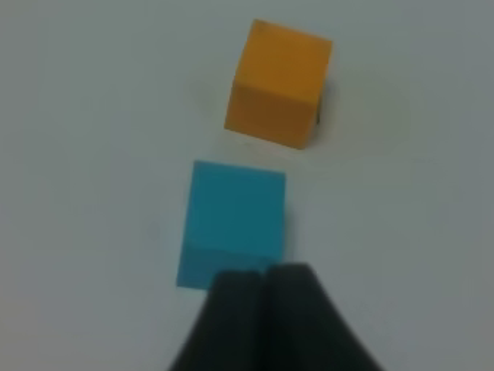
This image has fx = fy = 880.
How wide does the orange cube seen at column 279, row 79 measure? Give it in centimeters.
3.9 centimeters.
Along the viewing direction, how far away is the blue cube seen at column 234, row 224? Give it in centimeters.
35.5 centimeters.
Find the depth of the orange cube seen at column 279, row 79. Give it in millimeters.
402 millimeters.
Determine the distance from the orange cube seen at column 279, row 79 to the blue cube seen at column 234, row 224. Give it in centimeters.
7.8 centimeters.
